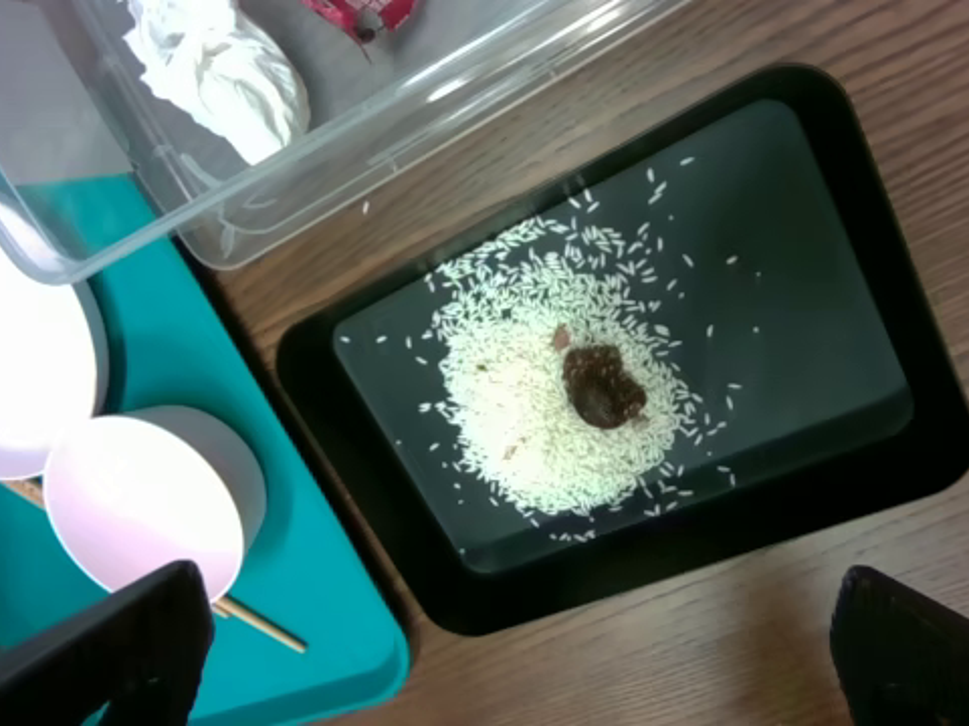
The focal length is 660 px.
| the black tray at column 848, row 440 axial distance ahead of gripper | 196 millimetres |
| lateral correction for the black tray | 156 millimetres to the right |
